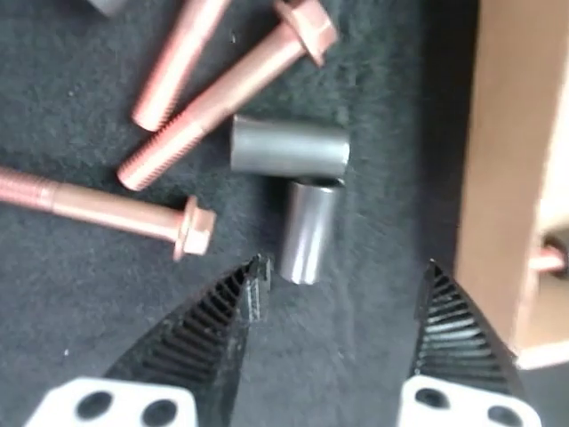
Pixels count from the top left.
Query: I'd like the distance from the camera to pixel column 297, row 331. I need it in centimeters. Use a full sentence.
Result: Pixel column 297, row 331 appears at a camera distance of 17.9 cm.
Query: I'd like the distance from the camera to pixel column 268, row 186. I need it in centimeters. Use a full sentence.
Result: Pixel column 268, row 186 appears at a camera distance of 15.2 cm.
Query: I'd like the distance from the camera to pixel column 224, row 164. I need it in centimeters. Use a full sentence.
Result: Pixel column 224, row 164 appears at a camera distance of 14.5 cm.
